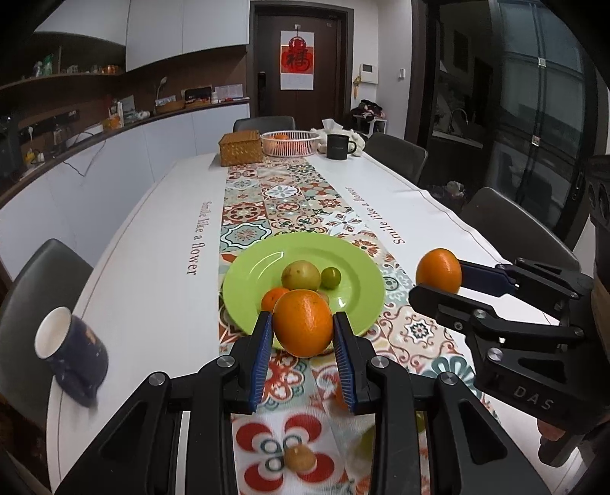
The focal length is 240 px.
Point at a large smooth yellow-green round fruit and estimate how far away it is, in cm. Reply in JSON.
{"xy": [301, 273], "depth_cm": 28.3}
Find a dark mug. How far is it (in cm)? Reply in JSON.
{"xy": [337, 148], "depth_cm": 82.4}
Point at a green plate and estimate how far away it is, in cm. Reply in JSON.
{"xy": [255, 272], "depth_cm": 33.6}
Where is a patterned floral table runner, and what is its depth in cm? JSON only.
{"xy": [278, 196], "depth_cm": 56.9}
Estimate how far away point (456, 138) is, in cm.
174.5
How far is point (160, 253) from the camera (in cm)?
38.9
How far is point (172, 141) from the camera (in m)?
1.50
